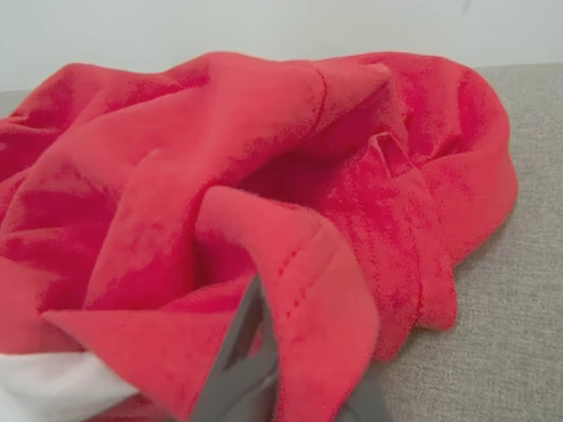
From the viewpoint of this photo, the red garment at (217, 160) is 14 cm away.
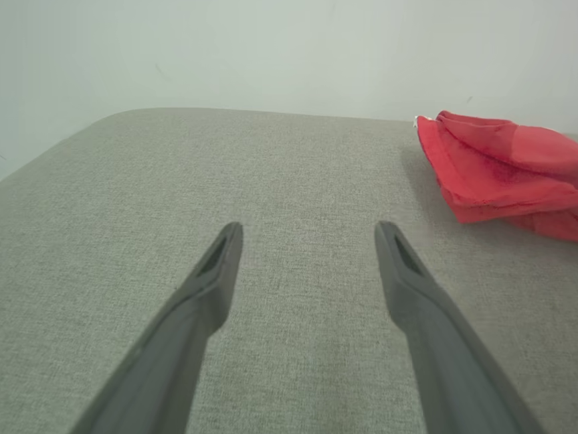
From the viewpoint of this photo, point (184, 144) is 37 cm away.
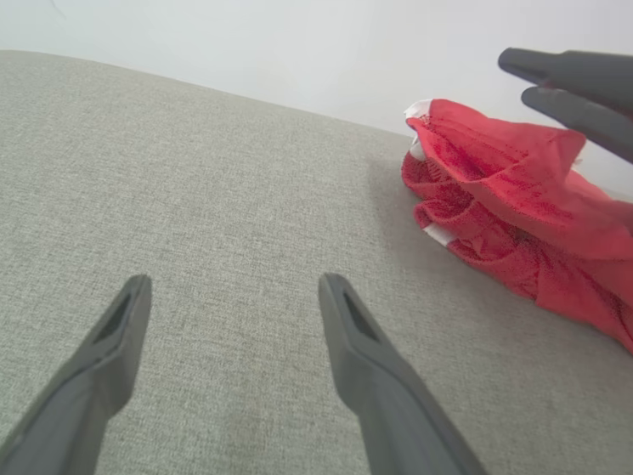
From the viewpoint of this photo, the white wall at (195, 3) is 55 cm away.
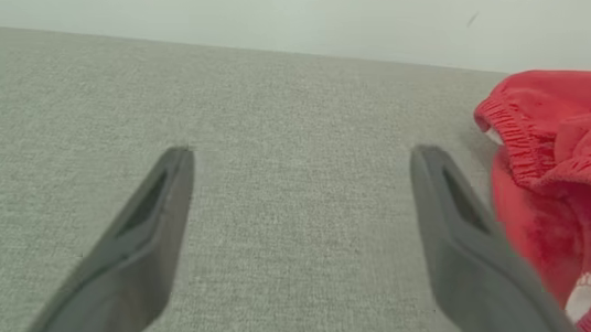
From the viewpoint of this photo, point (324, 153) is 31 cm away.
